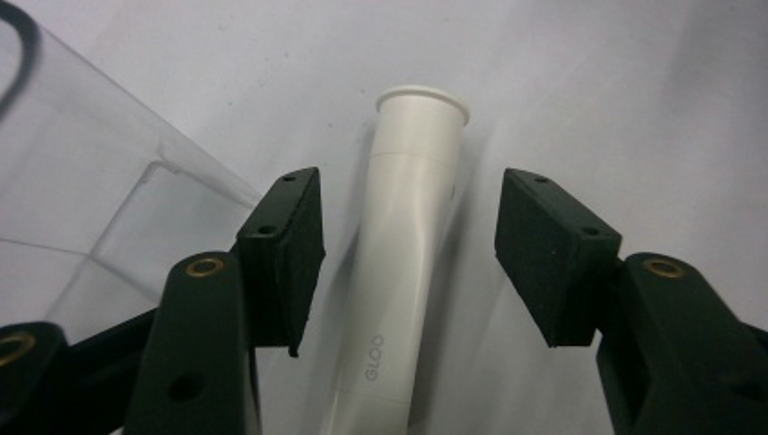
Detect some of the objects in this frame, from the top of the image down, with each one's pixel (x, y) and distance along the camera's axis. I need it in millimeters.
1. white plastic tube: [415, 151], 100 mm
2. clear plastic container: [100, 196], 135 mm

